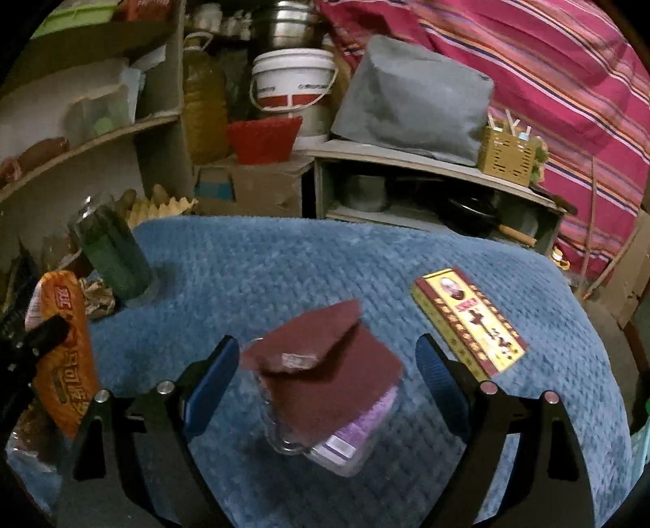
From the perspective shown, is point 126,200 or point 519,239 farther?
point 126,200

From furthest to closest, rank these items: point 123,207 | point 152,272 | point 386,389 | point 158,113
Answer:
point 123,207
point 158,113
point 152,272
point 386,389

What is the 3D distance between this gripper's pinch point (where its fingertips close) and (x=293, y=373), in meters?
0.044

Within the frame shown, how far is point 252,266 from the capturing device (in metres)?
0.269

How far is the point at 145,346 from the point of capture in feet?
0.592

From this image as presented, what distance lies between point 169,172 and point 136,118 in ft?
0.802

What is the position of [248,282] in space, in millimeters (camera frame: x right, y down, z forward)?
(-81, 16, 251)

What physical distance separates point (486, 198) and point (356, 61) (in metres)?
0.722

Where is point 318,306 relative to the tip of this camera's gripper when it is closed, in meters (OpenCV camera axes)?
(-0.008, 0.000, 0.099)

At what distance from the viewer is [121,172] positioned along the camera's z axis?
0.569 metres

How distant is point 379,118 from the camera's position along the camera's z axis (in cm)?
65.9

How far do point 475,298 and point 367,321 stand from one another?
10.8 centimetres

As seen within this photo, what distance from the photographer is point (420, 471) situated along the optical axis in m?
0.110

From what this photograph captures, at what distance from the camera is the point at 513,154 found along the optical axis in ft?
1.581

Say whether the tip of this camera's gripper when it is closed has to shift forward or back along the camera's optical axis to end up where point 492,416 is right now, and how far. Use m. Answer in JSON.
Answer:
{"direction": "back", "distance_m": 0.076}

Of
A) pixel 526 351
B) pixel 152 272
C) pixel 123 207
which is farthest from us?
pixel 123 207

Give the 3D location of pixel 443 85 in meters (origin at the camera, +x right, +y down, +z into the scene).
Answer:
(0.311, -0.483, 0.482)

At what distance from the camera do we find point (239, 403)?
0.152m

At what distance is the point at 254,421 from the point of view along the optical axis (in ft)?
0.464

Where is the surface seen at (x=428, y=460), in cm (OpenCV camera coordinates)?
(6.6, 12.6, 11.6)

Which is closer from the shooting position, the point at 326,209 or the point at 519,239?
the point at 519,239

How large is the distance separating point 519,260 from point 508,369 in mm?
190

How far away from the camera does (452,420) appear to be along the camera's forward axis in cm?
6.8

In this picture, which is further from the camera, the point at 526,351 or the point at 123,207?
the point at 123,207

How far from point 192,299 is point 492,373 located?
0.281 metres

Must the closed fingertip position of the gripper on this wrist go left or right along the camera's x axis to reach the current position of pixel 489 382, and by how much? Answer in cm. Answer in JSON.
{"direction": "right", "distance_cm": 5.7}

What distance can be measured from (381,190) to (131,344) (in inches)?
28.79
